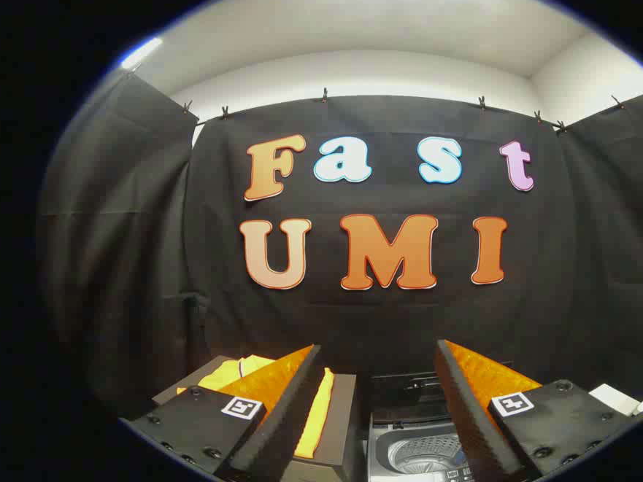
- Depth reading at the yellow garment at (315, 418)?
- roughly 12.0 inches
- Checking: how far is pixel (328, 171) from my camera right now?
- roughly 36.5 inches
- Which one is more in the foreground, pixel (228, 182) or pixel (344, 208)?
- pixel (344, 208)
- The yellow garment at (315, 418) is how far from pixel (228, 182)?
- roughly 42.8 inches
- How far into the scene is pixel (509, 153), counting from the camera?
- roughly 30.2 inches
- What's the z-distance of pixel (343, 98) from the camera?
- roughly 37.8 inches
